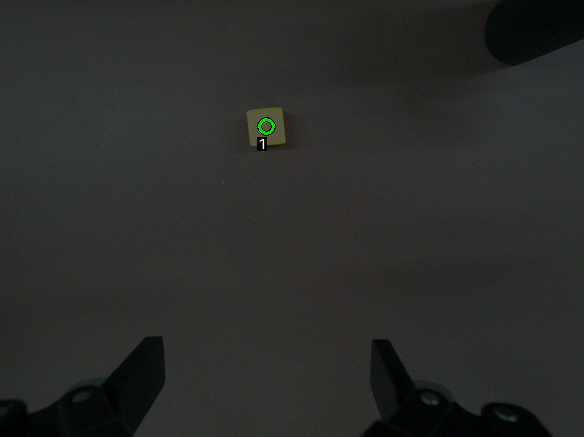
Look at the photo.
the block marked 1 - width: 5.1 cm.
